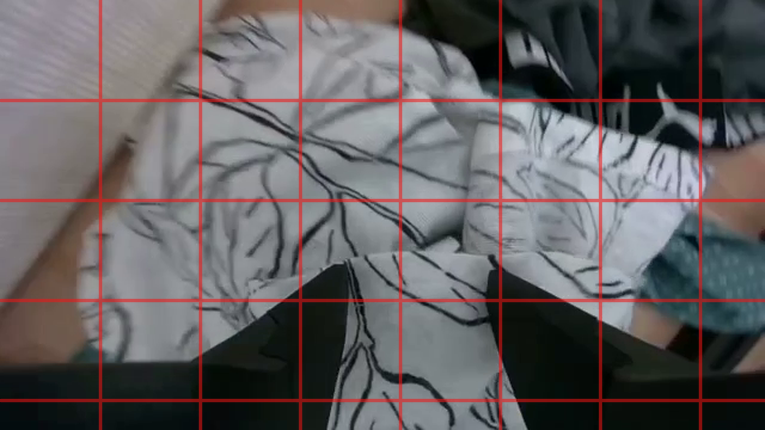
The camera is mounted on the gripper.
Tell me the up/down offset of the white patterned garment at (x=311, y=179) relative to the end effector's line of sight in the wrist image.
up: 2.3 centimetres
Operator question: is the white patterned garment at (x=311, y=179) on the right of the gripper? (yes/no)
no
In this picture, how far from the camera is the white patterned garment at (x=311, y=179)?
12.6 centimetres
